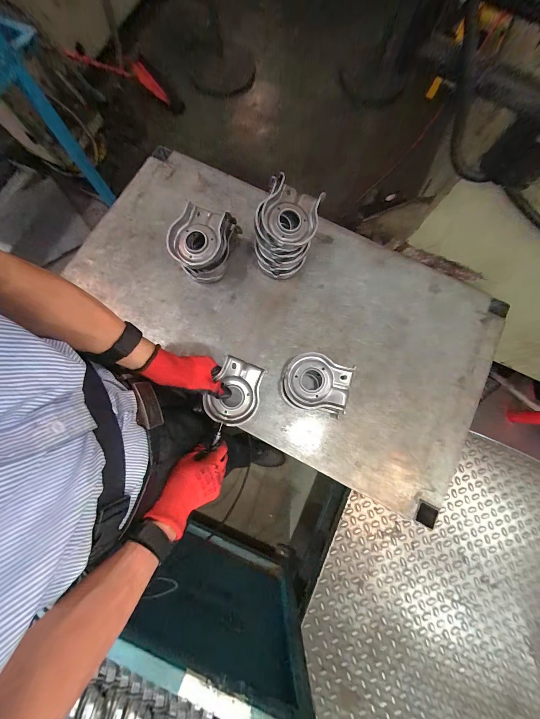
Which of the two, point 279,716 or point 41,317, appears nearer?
point 41,317

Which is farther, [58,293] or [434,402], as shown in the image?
[434,402]

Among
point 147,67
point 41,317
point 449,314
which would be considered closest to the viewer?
point 41,317

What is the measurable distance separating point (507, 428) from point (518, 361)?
285 millimetres

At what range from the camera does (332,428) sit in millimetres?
482

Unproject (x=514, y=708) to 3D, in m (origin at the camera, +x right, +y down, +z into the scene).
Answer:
(0.757, 1.082, 0.766)

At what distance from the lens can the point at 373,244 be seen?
1.914ft

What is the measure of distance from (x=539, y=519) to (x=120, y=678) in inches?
54.64

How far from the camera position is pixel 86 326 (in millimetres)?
305

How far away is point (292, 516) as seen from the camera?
1.121 m

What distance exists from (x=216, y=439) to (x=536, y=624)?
4.101 feet

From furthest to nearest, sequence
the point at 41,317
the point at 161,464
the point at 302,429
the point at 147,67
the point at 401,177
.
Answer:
the point at 147,67 → the point at 401,177 → the point at 302,429 → the point at 161,464 → the point at 41,317

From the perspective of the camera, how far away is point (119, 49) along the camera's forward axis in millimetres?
1452

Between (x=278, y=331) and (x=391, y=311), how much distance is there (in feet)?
0.823

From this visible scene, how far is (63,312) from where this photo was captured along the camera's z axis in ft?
0.935

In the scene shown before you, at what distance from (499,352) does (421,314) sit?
513 millimetres

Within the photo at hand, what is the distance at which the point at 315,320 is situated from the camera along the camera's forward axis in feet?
1.745

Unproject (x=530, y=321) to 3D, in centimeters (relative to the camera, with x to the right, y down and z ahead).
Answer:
(65.8, -9.5, 62.4)

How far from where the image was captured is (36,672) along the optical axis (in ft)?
0.710

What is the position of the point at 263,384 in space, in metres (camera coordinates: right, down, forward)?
(-0.013, 0.050, 0.497)

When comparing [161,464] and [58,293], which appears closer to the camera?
[58,293]

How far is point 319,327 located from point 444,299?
28.6 centimetres

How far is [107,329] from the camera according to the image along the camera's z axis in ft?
1.061
